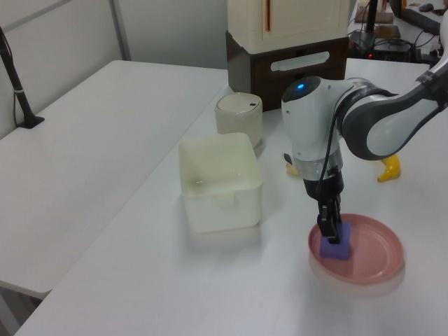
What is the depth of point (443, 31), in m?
0.69
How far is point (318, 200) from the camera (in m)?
0.83
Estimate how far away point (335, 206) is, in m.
0.85
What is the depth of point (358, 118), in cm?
65.9
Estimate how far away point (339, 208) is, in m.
0.91
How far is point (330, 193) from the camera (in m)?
0.81
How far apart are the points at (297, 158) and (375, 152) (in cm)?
15.9
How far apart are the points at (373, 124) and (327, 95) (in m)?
0.11
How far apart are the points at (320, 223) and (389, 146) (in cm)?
22.6
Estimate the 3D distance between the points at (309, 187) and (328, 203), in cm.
5.0
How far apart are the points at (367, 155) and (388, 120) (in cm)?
6.4
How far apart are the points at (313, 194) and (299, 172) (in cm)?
5.5
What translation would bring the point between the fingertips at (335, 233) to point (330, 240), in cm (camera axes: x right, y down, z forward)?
-2.0, 0.9, -3.7
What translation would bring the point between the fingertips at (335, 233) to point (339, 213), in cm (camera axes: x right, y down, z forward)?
0.7, -4.4, -0.3
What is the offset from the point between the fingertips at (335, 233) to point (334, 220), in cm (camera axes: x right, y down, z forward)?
-1.9, -3.5, -6.3
